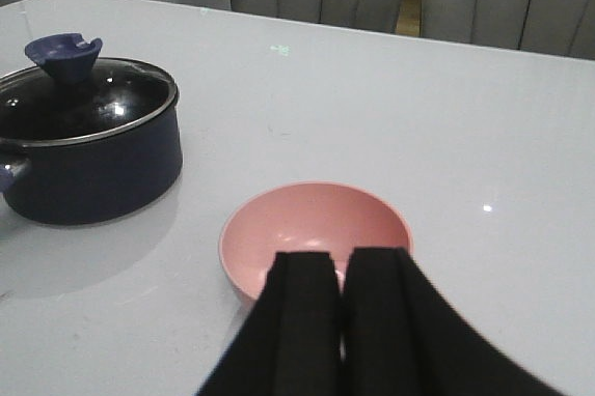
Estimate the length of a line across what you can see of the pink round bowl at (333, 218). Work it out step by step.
Physical size: about 13.5 cm
Opposite edges: (220, 254), (400, 215)
Size in pixels = sqrt((400 - 220)^2 + (254 - 215)^2) = 184 px
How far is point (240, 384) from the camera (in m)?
0.073
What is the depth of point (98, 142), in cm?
40.5
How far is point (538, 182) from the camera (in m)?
0.528
